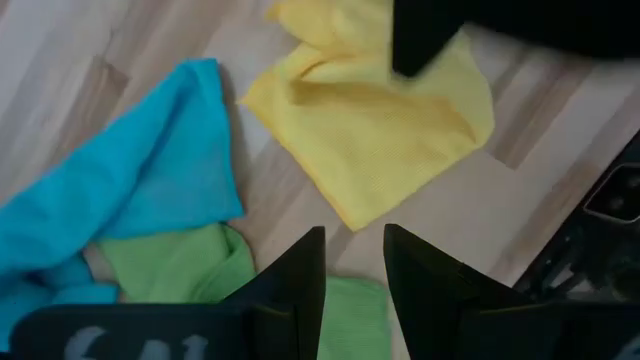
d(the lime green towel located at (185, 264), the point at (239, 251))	1.7 in
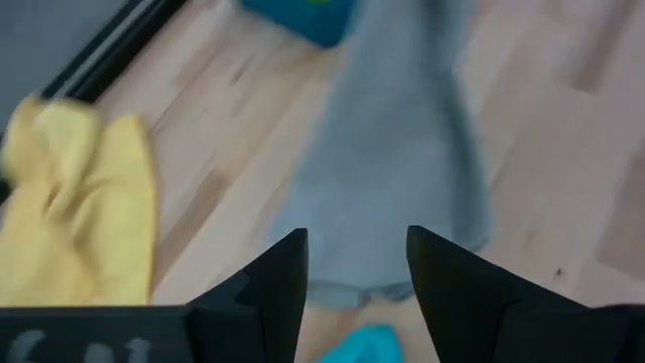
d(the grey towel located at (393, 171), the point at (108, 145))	12.6 in
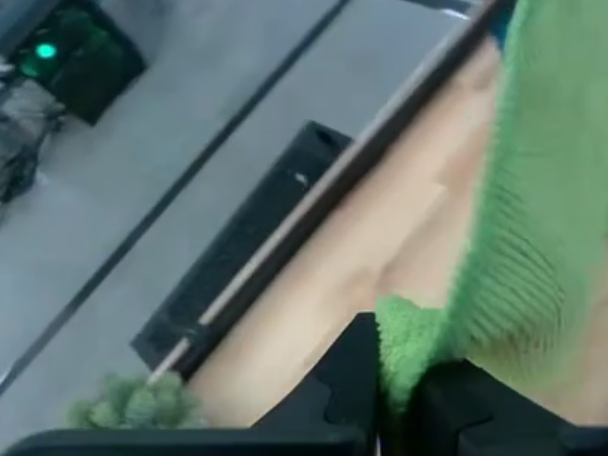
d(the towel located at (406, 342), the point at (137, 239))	84.4 in
